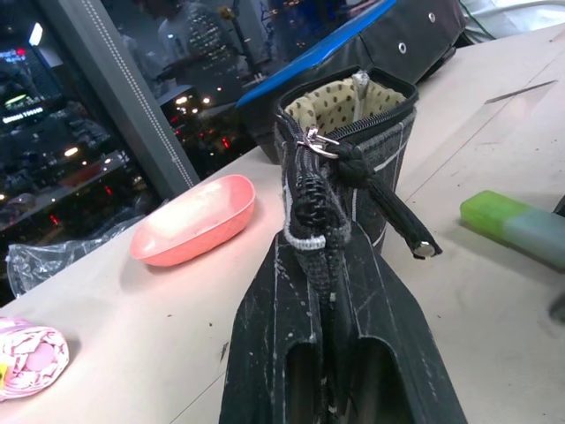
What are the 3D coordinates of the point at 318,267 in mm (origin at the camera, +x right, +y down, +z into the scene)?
(7, 10, 66)

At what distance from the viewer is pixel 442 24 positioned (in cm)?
52.7

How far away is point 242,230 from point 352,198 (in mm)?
279

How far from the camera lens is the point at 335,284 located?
6.6cm

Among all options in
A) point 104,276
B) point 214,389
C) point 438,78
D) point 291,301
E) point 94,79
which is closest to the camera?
point 291,301

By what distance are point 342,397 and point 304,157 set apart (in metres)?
0.054

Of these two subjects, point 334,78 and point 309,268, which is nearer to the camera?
point 309,268

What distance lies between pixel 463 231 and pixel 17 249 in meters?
0.857

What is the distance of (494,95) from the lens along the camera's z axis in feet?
1.348

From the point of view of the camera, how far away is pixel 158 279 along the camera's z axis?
14.05 inches

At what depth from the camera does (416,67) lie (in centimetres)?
48.1

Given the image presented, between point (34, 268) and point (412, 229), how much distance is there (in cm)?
85.9

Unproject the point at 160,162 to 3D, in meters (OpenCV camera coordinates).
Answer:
(-0.277, -0.118, 0.795)

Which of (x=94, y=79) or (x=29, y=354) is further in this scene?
(x=94, y=79)

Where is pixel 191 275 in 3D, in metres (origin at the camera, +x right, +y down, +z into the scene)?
(-0.088, 0.059, 0.337)

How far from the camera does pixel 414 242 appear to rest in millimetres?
97

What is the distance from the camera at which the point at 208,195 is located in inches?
17.59

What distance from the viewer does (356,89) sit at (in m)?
0.204

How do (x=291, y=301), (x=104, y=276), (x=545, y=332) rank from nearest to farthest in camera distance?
1. (x=291, y=301)
2. (x=545, y=332)
3. (x=104, y=276)

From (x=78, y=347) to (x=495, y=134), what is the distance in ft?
1.395

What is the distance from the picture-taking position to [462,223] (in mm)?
237

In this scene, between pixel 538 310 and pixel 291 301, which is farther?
pixel 538 310

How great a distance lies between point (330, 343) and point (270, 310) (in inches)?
0.50
